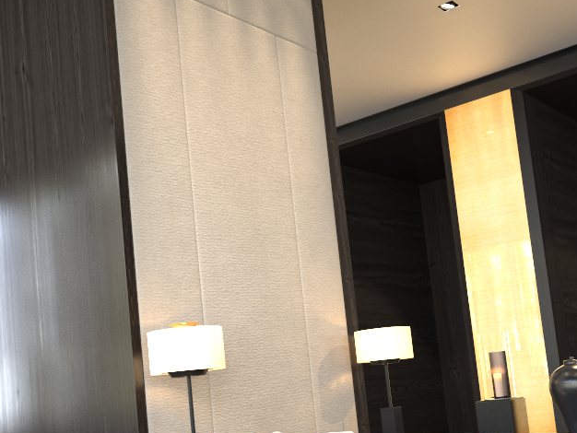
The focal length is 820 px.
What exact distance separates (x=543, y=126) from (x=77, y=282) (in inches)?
283

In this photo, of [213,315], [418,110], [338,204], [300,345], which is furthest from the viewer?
[418,110]

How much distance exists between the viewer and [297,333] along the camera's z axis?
17.1 feet

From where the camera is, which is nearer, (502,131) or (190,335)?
(190,335)

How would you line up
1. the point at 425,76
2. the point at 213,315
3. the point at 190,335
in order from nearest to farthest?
1. the point at 190,335
2. the point at 213,315
3. the point at 425,76

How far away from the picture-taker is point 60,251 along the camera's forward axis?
4.52 m

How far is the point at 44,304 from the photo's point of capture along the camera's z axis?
4569 millimetres

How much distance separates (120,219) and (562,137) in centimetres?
771

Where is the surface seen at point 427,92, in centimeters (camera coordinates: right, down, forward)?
(167, -149, 1019)

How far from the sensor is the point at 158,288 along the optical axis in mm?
4350

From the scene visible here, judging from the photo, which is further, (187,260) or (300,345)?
(300,345)

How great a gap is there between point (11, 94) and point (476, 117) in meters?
6.35

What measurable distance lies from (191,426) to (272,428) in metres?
1.02

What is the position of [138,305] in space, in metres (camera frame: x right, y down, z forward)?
(-0.78, 0.46, 4.22)

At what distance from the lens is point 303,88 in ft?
19.3

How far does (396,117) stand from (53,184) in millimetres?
6694

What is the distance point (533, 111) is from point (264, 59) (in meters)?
5.27

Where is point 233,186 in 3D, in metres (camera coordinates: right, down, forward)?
(-0.34, -0.18, 5.03)

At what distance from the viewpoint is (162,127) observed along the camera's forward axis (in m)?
4.65

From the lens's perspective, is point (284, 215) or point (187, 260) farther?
point (284, 215)

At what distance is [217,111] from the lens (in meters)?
5.06

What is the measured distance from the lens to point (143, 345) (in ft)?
13.7

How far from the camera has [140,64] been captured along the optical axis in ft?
15.2
